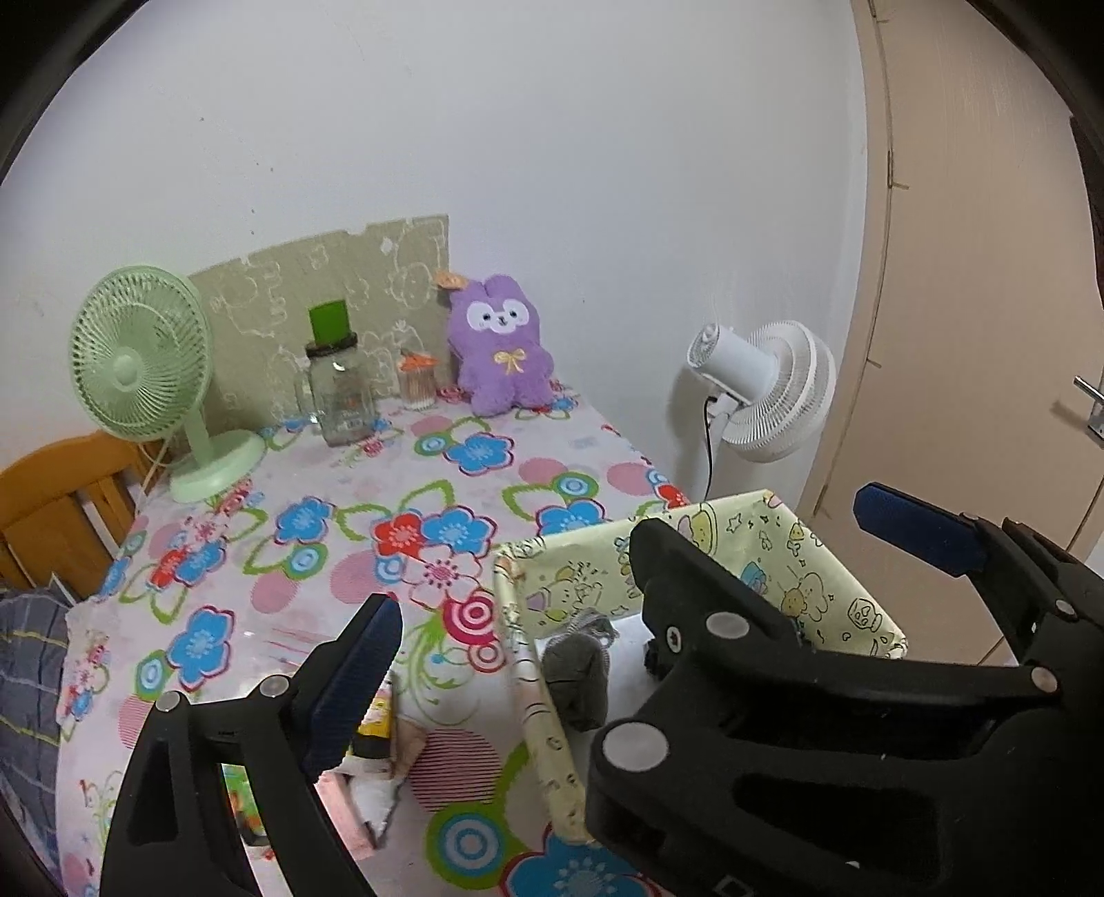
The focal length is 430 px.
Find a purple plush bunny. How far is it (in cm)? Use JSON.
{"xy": [492, 322], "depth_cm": 55.4}
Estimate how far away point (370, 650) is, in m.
0.09
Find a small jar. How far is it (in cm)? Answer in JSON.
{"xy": [415, 368], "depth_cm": 53.8}
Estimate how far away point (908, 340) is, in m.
0.74
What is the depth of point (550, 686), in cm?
20.5
